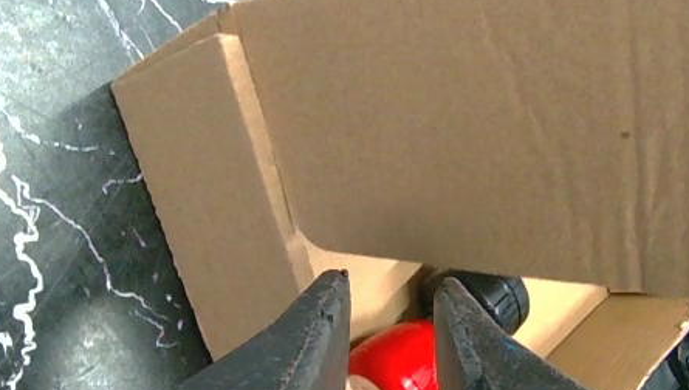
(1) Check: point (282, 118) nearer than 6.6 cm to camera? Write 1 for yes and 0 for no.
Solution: 0
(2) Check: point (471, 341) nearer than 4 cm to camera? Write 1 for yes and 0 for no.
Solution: 0
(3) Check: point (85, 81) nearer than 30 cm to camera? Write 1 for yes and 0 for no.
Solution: 1
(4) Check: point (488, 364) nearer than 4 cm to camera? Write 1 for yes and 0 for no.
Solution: 0
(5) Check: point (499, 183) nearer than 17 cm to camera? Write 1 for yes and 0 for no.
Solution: 1
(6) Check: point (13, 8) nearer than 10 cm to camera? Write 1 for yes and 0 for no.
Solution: 0
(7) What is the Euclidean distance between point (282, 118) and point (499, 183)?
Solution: 5.6 cm
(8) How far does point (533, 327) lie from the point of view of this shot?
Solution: 32.4 cm
